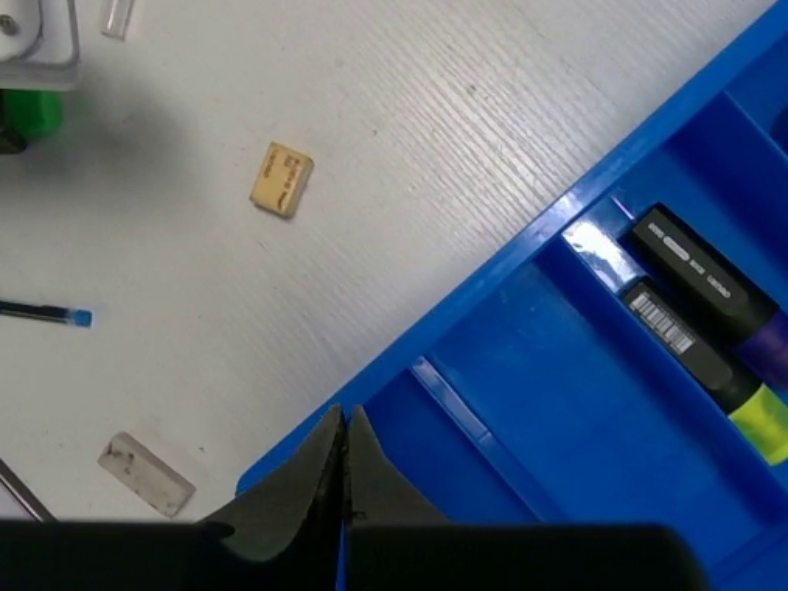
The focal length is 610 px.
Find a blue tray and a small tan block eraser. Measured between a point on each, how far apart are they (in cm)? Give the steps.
Blue tray: pixel (529, 403), depth ≈ 31.0 cm
Small tan block eraser: pixel (286, 170), depth ≈ 31.1 cm
Gap across the image ≈ 17.2 cm
Depth gap = 31.1 - 31.0 = 0.1 cm
Total distance = √(gap across the image² + depth gap²) = √(17.2² + 0.1²) = 17.2 cm
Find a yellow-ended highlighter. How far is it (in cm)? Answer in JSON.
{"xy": [773, 428], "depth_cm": 27.6}
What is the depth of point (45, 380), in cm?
35.7
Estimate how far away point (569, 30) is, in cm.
29.4
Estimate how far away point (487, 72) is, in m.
0.30
